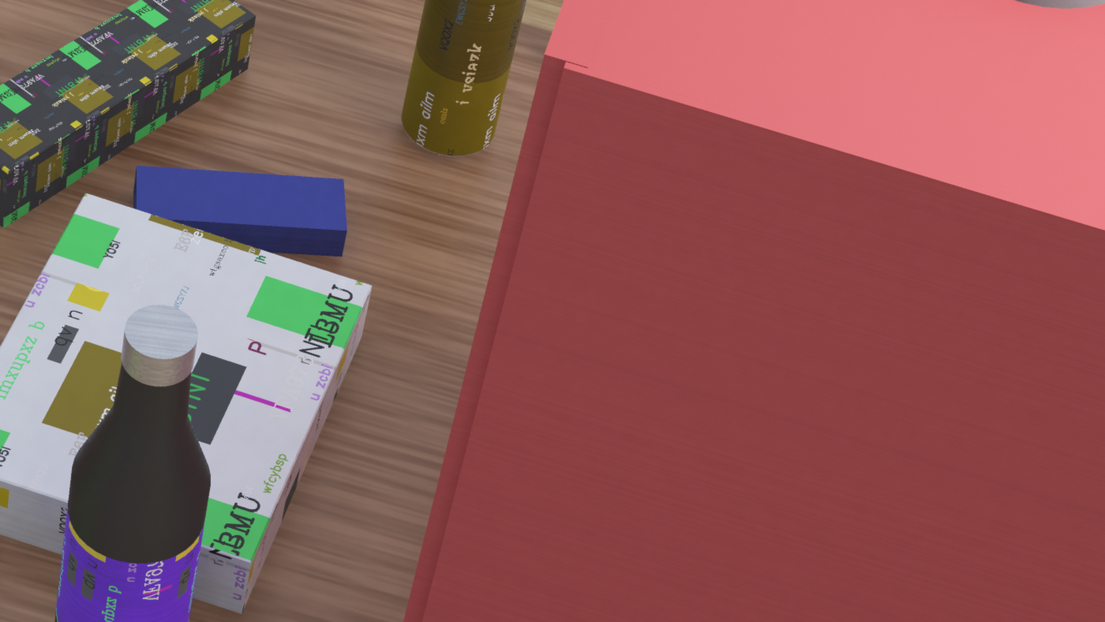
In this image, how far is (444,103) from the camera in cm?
164.4

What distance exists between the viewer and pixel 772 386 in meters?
1.186

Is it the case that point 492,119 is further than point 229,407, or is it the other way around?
point 492,119

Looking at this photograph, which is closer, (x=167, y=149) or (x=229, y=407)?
(x=229, y=407)

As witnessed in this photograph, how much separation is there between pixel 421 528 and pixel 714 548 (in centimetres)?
26.9

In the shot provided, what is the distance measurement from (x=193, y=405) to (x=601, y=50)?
0.430 metres

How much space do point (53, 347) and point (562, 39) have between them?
0.458 m

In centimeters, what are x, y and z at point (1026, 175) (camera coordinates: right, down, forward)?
(17.3, -4.9, 110.5)

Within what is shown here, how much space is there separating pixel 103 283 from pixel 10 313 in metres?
0.062

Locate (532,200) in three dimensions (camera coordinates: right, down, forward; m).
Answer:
(-0.008, -0.042, 1.147)

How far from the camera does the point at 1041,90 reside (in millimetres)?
1140

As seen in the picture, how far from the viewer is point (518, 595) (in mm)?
1309

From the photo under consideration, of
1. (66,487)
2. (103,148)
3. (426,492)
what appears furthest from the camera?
(103,148)

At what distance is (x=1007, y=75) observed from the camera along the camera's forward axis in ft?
3.746

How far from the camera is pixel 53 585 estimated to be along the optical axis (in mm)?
1428

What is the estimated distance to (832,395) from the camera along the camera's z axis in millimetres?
1182

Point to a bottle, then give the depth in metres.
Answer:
(139, 487), 1.275 metres

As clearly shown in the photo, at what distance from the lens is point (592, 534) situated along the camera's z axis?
1.271 meters

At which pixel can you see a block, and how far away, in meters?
[249, 207], 1.594 meters
